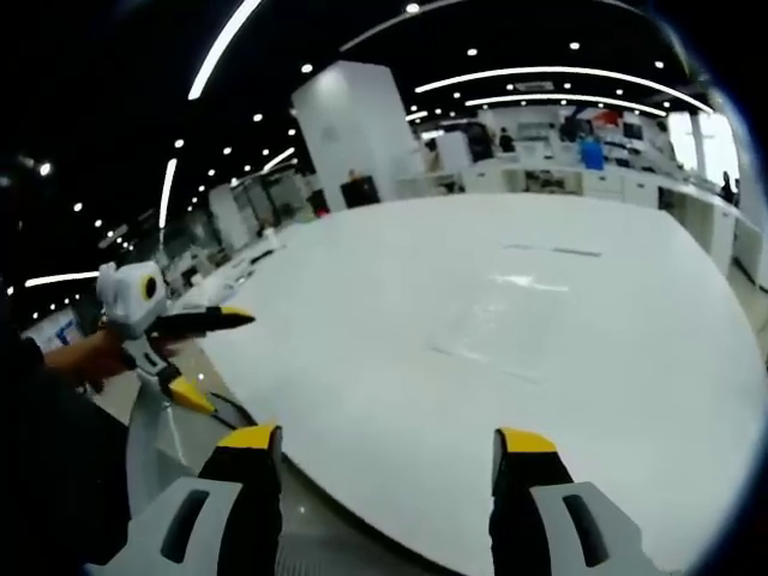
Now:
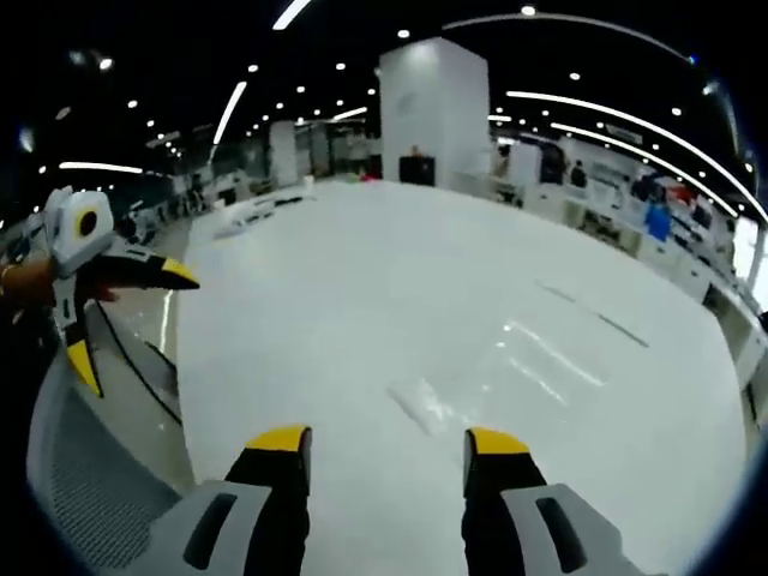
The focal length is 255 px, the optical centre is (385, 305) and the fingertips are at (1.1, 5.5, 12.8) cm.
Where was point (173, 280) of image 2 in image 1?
[232, 320]
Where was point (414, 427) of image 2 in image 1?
[452, 359]
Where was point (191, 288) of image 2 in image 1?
[248, 322]
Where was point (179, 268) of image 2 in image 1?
[237, 308]
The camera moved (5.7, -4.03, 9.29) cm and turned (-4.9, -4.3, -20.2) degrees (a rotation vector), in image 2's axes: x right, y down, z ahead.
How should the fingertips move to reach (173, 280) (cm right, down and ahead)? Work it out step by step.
Match in image 1: (232, 320)
Lens distortion: too large to triangulate
Estimated depth ~ 19.2 cm
Right of the camera ~ -21.7 cm
Down from the camera ~ -2.6 cm
From the fingertips = (right, down, depth) - fingertips = (-21.7, -2.6, 19.2) - (1.1, 5.5, 12.8) = (-22.8, -8.1, 6.4) cm
Between the fingers? no
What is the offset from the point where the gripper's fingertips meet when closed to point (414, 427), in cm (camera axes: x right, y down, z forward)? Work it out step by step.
Match in image 1: (452, 359)
Lens distortion: too large to triangulate
Estimated depth ~ 21.0 cm
Right of the camera ~ 2.6 cm
Down from the camera ~ 11.0 cm
From the fingertips = (right, down, depth) - fingertips = (2.6, 11.0, 21.0) - (1.1, 5.5, 12.8) = (1.5, 5.5, 8.2) cm
Between the fingers? no
